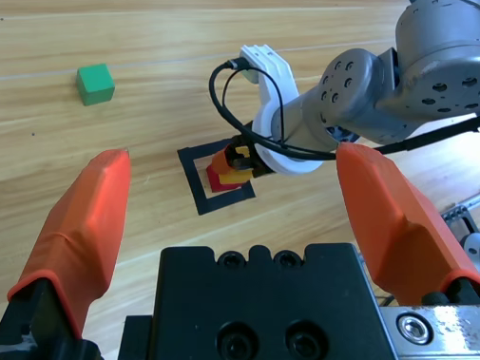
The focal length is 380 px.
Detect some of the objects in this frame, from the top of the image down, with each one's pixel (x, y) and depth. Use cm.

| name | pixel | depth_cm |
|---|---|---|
| green cube | [95, 84] | 50.9 |
| black square tape outline | [187, 156] | 56.8 |

